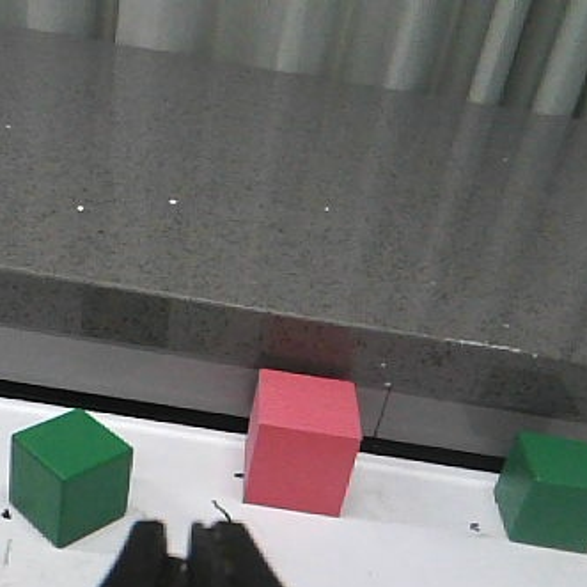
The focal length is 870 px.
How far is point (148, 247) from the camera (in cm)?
57.8
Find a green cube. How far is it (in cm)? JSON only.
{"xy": [68, 477], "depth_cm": 44.3}
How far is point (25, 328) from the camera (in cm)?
55.1
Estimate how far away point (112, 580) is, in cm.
10.3
